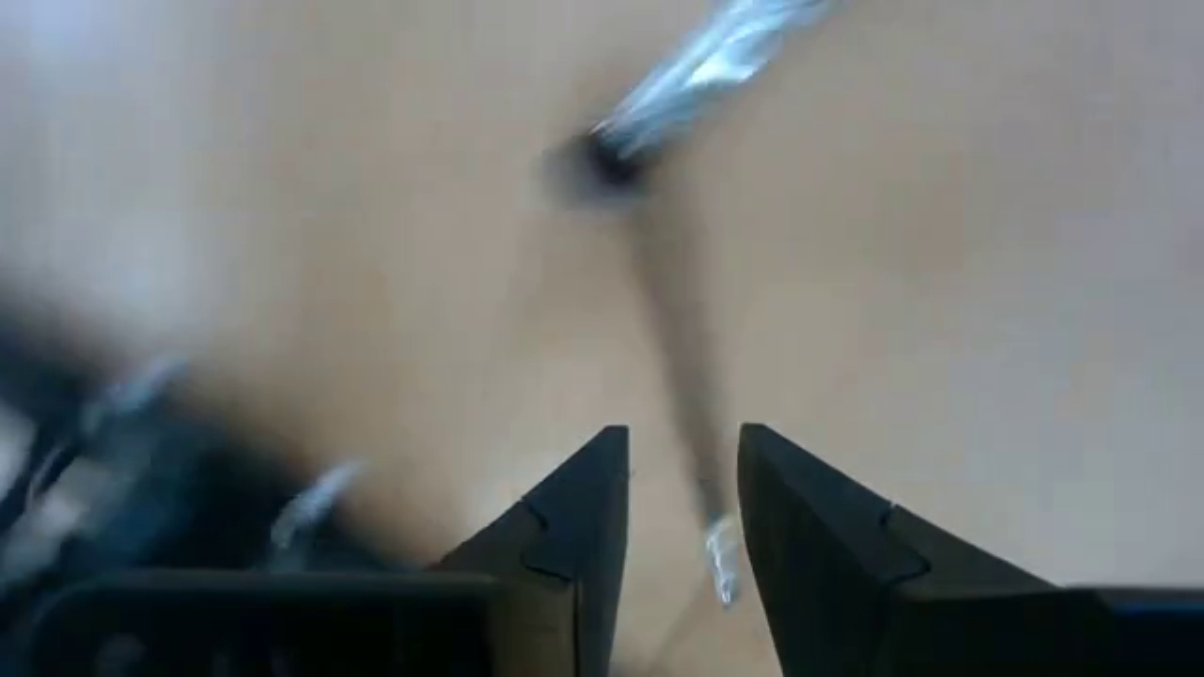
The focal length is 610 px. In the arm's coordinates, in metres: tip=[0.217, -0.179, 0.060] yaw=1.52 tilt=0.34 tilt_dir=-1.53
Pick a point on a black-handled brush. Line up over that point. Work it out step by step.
Black-handled brush: pixel (672, 322)
Spot straight below the gripper: (734, 309)
Offset right in the picture ≈ -0.020 m
Offset up in the picture ≈ -0.007 m
Picture right, in the arm's axes = (cos(yaw), sin(yaw)) = (cos(1.52), sin(1.52)) = (0.051, 0.999)
Picture up, in the arm's axes = (-sin(yaw), cos(yaw)) = (-0.999, 0.051)
Move = offset right × picture right + offset up × picture up = -0.020 × (0.051, 0.999) + (-0.007) × (-0.999, 0.051) = (0.006, -0.020) m
Target = tip + move = (0.217, -0.179) + (0.006, -0.020) = (0.223, -0.199) m
Distance to move = √(0.006² + (-0.020)²) = 0.021 m
Lined up already (within 0.02 m)? 0.021 ≥ 0.02, so no
